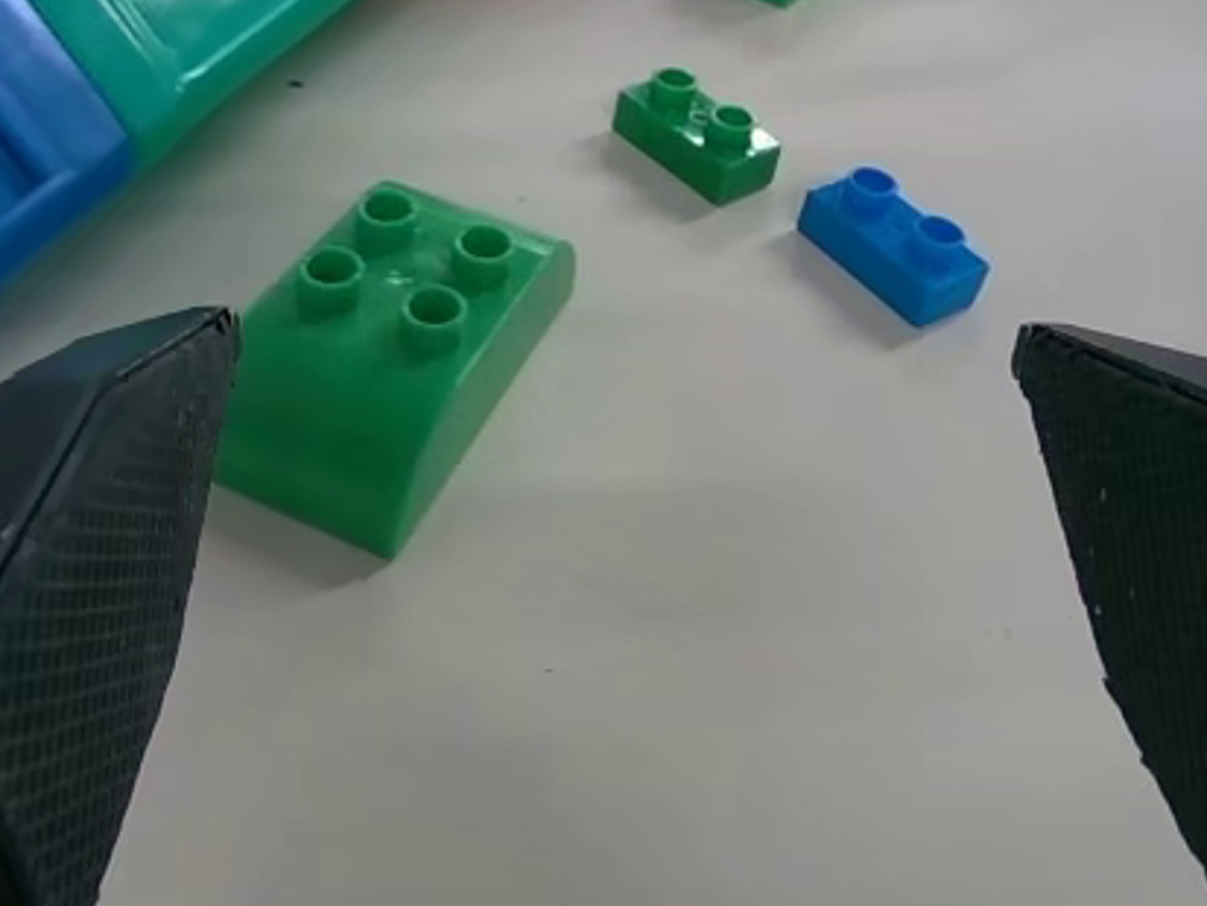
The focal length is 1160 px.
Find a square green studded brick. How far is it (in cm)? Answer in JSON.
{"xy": [697, 132], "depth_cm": 22.2}
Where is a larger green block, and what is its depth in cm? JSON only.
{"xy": [390, 343], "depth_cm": 15.4}
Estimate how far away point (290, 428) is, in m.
0.15
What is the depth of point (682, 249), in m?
0.21
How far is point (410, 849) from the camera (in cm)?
11.8
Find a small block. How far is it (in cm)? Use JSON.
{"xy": [910, 255], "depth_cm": 19.7}
